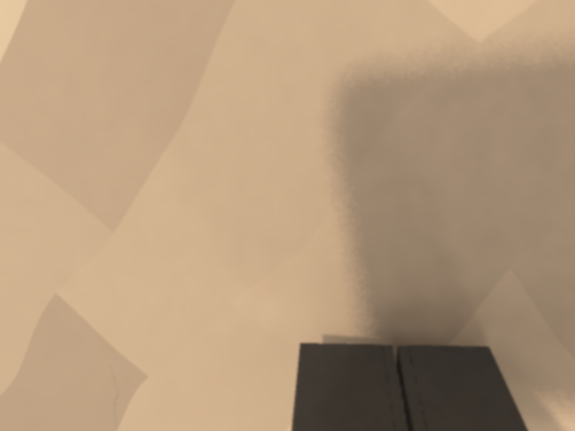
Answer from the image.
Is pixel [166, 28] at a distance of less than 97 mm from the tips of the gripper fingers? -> Yes.
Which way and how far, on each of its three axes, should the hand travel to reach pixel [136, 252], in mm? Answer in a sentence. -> You'd move 40 mm to the left, 15 mm up and 15 mm forward.
